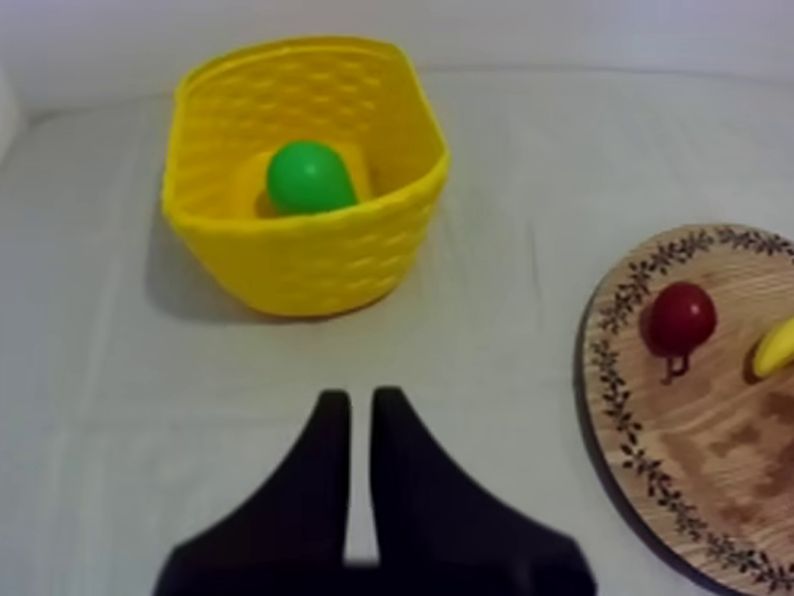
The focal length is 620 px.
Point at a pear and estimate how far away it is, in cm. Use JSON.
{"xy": [308, 176], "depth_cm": 47.8}
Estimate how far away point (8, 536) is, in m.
0.38
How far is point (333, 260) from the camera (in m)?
0.41
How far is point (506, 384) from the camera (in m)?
0.42
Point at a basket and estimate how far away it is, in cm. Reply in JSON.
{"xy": [311, 262], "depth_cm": 40.2}
